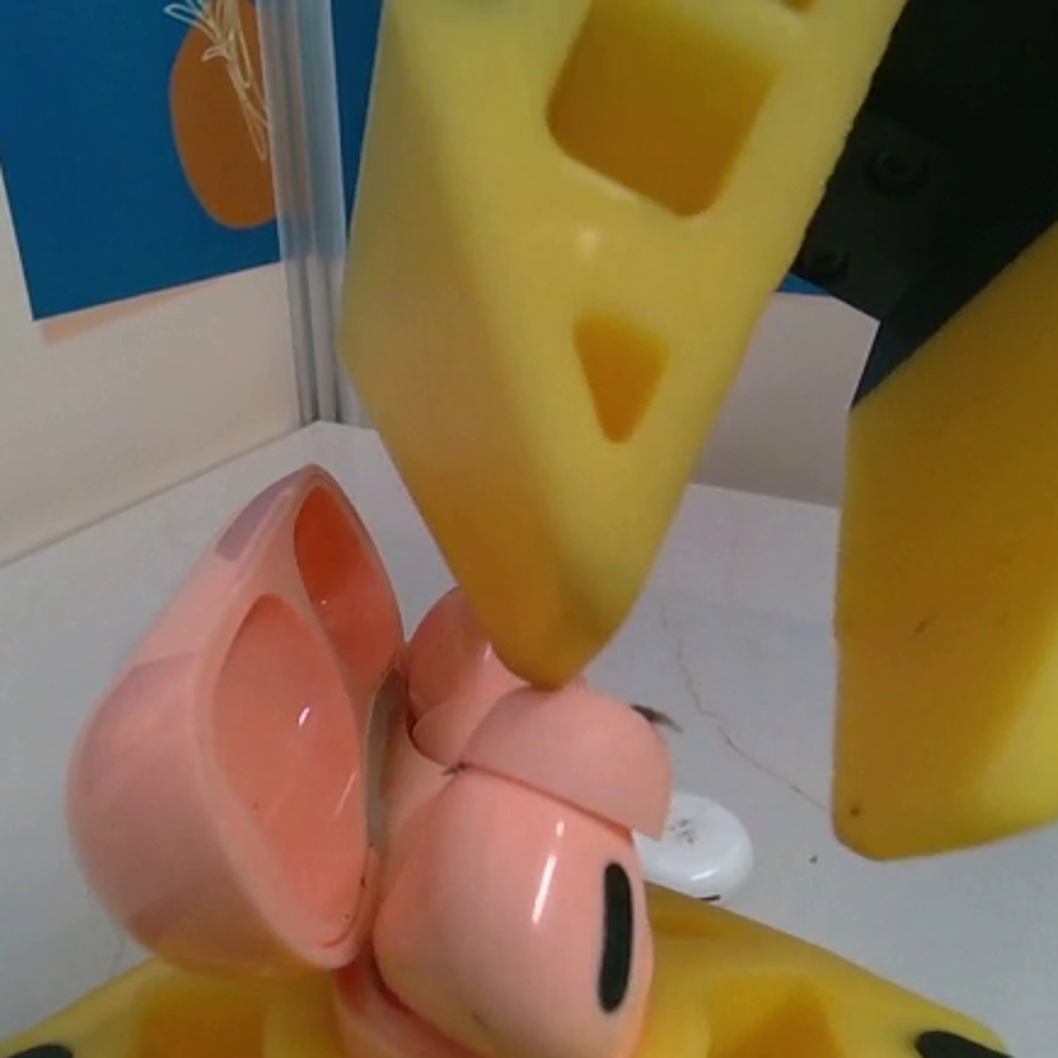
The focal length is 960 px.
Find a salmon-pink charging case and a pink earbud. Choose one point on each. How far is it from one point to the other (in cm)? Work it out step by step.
Salmon-pink charging case: at (220, 772), depth ≈ 5.3 cm
Pink earbud: at (511, 930), depth ≈ 4.9 cm
Difference in the image plane ≈ 1.8 cm
Depth difference = 5.3 − 4.9 = 0.4 cm
Total distance = √(difference in the image plane² + depth difference²) = √(1.8² + 0.4²) = 1.8 cm
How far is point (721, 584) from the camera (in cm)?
54.4
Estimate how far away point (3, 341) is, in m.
0.586
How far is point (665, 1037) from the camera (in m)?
0.062
